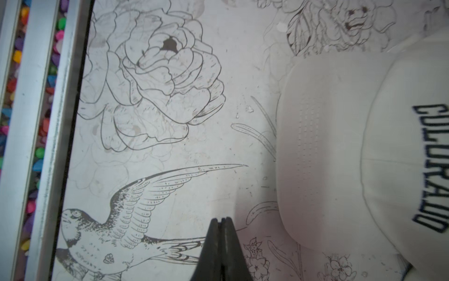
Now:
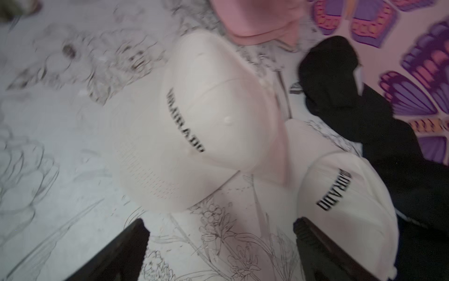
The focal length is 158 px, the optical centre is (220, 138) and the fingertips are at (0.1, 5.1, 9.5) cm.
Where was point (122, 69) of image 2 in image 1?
[335, 20]
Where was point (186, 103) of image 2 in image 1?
out of view
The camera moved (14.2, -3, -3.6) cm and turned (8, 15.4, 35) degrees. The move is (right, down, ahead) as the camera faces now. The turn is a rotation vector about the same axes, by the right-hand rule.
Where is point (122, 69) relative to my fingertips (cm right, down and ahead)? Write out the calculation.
Same point in image 1: (335, 20)
Lens distortion: small
Without the rotation = (335, 20) rotated by (-8, -15.4, -35) degrees = (211, 34)
Shift in x = 211 - 122 = 89 px
Pixels from centre = 211 - 220 = -9 px
Depth = (focal length * move right - pixels from centre * move ahead) / shift = (158 * 14.2 - (-9) * (-3.6)) / 89 = (2243.6 - 32.4) / 89 = 2211.2 / 89 = 24.8 cm
Right of the camera ~ -15.4 cm
Down from the camera ~ -10.1 cm
From the fingertips = (right, down, depth) - fingertips = (-15.4, -10.1, 24.8) - (0.1, 5.1, 9.5) = (-15.5, -15.2, 15.3) cm
If I closed now, would that point be between the fingertips? no
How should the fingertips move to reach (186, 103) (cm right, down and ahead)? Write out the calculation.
Same point in image 1: out of view, so can't triangulate
Estimated depth ~ 15.6 cm
Right of the camera ~ -3.4 cm
Down from the camera ~ -3.2 cm
From the fingertips = (right, down, depth) - fingertips = (-3.4, -3.2, 15.6) - (0.1, 5.1, 9.5) = (-3.5, -8.3, 6.1) cm
If I closed now, would that point be between the fingertips? no
